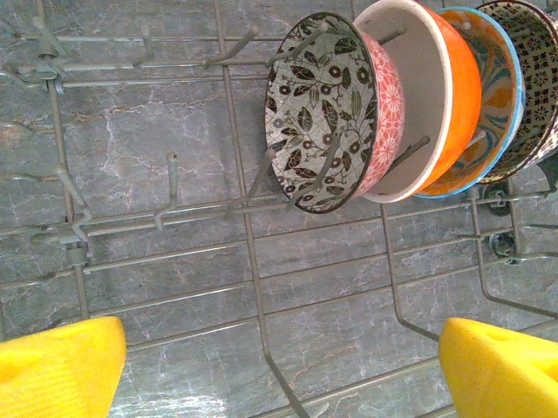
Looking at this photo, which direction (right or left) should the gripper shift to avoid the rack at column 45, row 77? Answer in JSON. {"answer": "right"}
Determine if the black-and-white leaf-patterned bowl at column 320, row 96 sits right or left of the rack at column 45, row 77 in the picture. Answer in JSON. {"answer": "right"}
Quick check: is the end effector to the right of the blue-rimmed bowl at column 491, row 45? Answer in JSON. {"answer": false}
